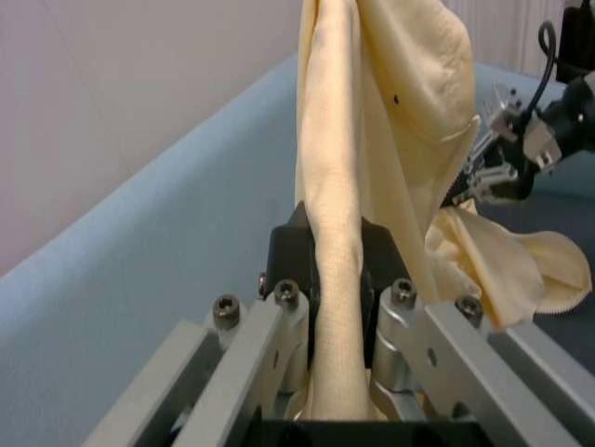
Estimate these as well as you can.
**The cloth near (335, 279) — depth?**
0.103 metres from the camera.

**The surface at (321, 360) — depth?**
0.097 metres from the camera.

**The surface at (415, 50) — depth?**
0.162 metres from the camera.

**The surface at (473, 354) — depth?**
0.067 metres from the camera.

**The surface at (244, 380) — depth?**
0.064 metres from the camera.

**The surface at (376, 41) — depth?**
0.158 metres from the camera.

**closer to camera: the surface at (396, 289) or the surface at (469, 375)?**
That's the surface at (469, 375).

